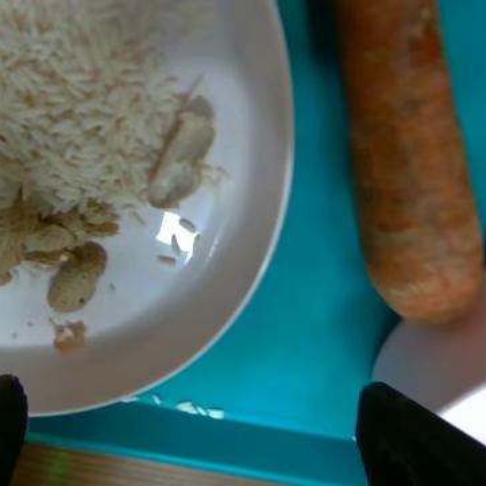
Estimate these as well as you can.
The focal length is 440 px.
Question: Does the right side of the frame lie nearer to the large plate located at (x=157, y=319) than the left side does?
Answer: no

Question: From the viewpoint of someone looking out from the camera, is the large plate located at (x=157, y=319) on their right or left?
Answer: left

